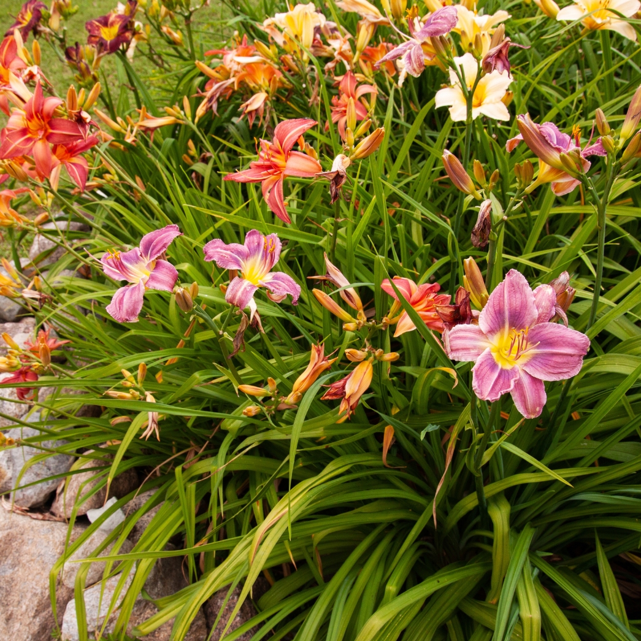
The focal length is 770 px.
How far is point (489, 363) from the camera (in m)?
0.759
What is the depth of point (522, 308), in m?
0.770
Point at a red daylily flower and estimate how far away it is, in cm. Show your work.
Position in the image: (280, 164)
Endpoints: (264, 199), (302, 118)
Apparent span = sqrt((302 - 264)**2 + (199 - 118)**2) = 89 px
Physical span ~ 12.1 cm
Distance from the camera = focal length * physical span / apparent span = 770 * 12.1 / 89 = 104.7 cm
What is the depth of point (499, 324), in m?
0.772
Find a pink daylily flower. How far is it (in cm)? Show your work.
Position in the image: (518, 346)
Endpoints: (489, 296), (544, 406)
Apparent span = sqrt((544 - 489)**2 + (406 - 296)**2) = 123 px
Physical span ~ 12.2 cm
Distance from the camera = focal length * physical span / apparent span = 770 * 12.2 / 123 = 76.4 cm
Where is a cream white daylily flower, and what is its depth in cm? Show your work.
Position in the image: (479, 92)
Endpoints: (437, 92), (504, 94)
Apparent span = sqrt((504 - 437)**2 + (94 - 92)**2) = 67 px
Physical span ~ 9.5 cm
Distance from the camera = focal length * physical span / apparent span = 770 * 9.5 / 67 = 109.2 cm
